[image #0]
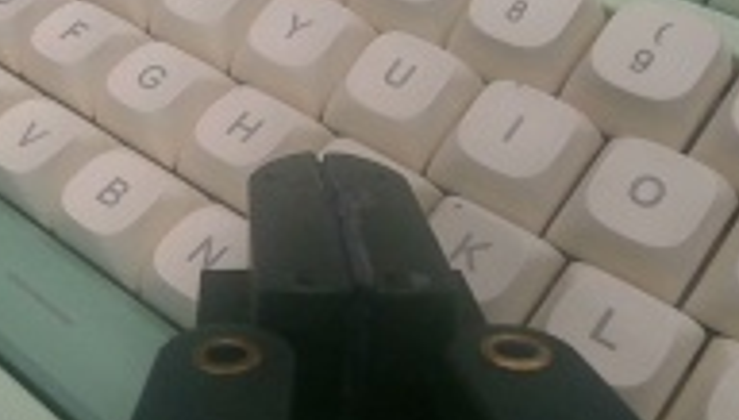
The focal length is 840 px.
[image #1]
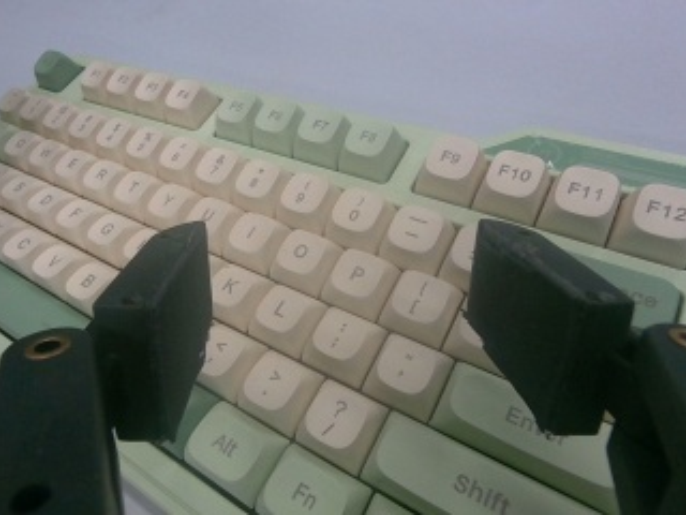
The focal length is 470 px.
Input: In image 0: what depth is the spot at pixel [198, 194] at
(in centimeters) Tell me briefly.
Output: The depth of the spot at pixel [198, 194] is 11.9 centimetres.
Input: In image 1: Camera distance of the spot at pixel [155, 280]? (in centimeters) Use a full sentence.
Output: The distance from the camera to the spot at pixel [155, 280] is 7.4 centimetres.
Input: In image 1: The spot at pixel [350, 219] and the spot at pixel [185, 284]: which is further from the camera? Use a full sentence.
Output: Depth comparison of the spot at pixel [350, 219] and the spot at pixel [185, 284]: the farther is the spot at pixel [350, 219].
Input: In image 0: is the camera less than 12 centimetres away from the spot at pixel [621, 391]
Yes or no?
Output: yes
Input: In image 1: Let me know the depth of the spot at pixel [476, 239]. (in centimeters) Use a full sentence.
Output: The spot at pixel [476, 239] appears at a camera distance of 9.3 centimetres.
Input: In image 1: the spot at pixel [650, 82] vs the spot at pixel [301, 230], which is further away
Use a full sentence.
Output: Of the spot at pixel [650, 82] and the spot at pixel [301, 230], the one sitting further away is the spot at pixel [650, 82].
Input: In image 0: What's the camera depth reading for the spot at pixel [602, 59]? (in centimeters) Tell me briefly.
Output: The depth of the spot at pixel [602, 59] is 11.8 centimetres.
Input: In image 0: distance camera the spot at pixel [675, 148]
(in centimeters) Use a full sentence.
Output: The spot at pixel [675, 148] is at a depth of 11.6 centimetres.
